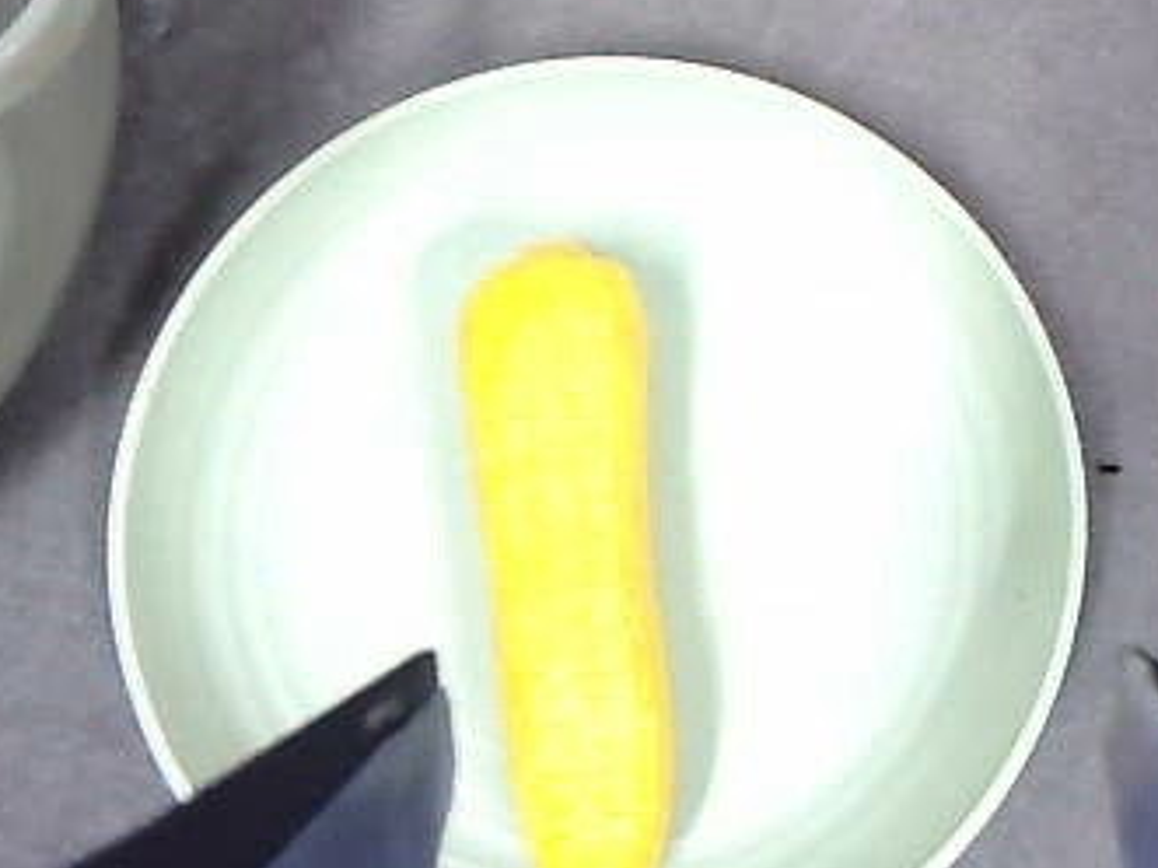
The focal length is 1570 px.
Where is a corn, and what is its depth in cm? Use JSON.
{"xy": [554, 323], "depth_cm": 32.3}
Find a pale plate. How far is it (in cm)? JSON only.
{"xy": [865, 442], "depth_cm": 35.5}
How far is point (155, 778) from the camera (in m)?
0.339
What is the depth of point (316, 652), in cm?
34.1
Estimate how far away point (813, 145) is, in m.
0.354
